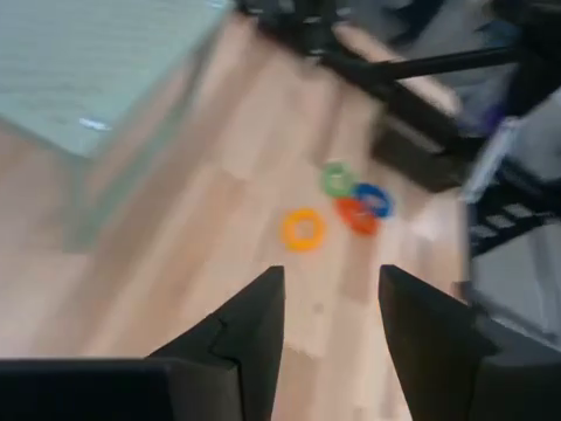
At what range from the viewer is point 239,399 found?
0.056m

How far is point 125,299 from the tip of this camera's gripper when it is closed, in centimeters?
24.4

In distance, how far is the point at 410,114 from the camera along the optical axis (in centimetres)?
60.5

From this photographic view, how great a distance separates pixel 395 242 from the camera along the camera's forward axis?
0.471 metres

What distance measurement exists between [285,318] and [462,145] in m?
0.424

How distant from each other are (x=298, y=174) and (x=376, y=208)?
11.2 cm

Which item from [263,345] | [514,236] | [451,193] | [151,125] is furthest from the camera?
[514,236]

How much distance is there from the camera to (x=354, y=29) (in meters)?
0.716

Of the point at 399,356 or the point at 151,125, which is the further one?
the point at 151,125

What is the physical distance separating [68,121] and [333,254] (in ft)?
0.947

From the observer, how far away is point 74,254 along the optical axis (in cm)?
30.5

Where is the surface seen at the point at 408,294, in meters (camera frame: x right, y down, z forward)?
(0.029, 0.019, 0.083)

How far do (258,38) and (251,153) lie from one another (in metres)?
0.232

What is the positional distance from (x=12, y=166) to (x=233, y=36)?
0.345m

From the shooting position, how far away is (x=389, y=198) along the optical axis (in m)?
0.498

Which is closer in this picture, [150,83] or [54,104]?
[54,104]

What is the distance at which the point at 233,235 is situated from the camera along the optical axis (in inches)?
14.80

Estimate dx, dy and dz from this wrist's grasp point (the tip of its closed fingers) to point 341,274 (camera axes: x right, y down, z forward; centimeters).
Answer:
(5.1, 4.9, 30.0)

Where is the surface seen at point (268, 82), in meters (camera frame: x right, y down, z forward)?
(-0.016, -0.177, 0.527)

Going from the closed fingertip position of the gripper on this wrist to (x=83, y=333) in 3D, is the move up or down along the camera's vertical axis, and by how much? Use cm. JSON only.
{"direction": "down", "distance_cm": 6.9}

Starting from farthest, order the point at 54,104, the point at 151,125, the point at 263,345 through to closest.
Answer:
the point at 151,125
the point at 54,104
the point at 263,345

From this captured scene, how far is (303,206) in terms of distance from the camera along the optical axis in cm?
43.5

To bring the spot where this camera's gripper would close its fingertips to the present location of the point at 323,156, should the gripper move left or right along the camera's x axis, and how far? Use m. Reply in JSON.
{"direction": "right", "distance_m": 0.040}

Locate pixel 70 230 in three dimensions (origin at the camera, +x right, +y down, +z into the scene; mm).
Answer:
(-169, 17, 313)

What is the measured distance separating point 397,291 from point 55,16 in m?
0.263

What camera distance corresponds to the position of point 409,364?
82 mm

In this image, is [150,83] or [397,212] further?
[397,212]
